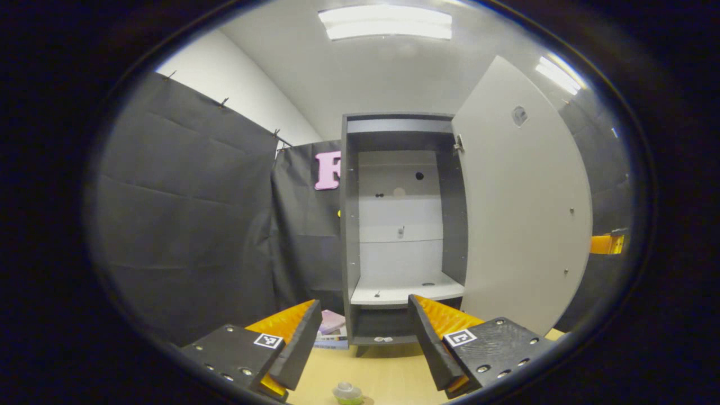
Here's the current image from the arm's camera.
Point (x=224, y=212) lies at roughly 85.9 centimetres from the camera.
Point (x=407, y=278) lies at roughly 65.8 centimetres from the camera.
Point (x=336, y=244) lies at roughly 109.3 centimetres from the camera.
